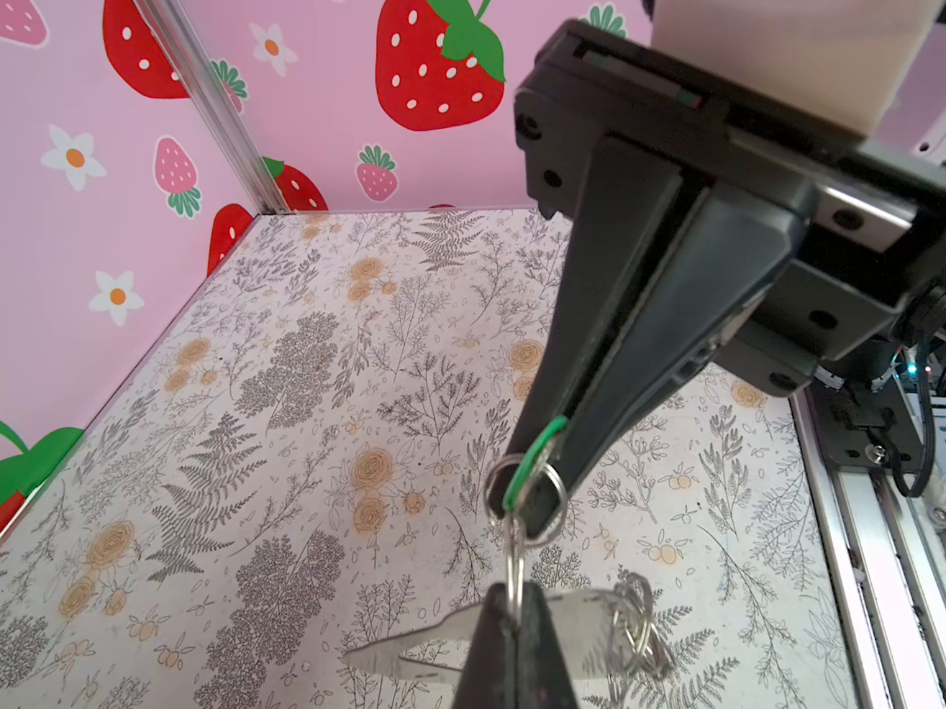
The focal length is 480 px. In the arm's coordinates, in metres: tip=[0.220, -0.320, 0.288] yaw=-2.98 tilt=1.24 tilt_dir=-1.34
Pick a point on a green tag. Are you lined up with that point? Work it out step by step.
Green tag: pixel (529, 463)
Spot straight below the gripper: below the image
Error right in the image ≈ 0.006 m
Error up in the image ≈ 0.021 m
Image right, in the arm's axes = (cos(yaw), sin(yaw)) = (cos(-2.98), sin(-2.98)) = (-0.987, -0.161)
Image up, in the arm's axes = (-sin(yaw), cos(yaw)) = (0.161, -0.987)
Move = error right × image right + error up × image up = 0.006 × (-0.987, -0.161) + 0.021 × (0.161, -0.987) = (-0.003, -0.022) m
Goal = tip + move = (0.220, -0.320) + (-0.003, -0.022) = (0.217, -0.342) m
Distance to move = √((-0.003)² + (-0.022)²) = 0.022 m
Lined up (within 0.02 m)? 0.022 ≥ 0.02, so no
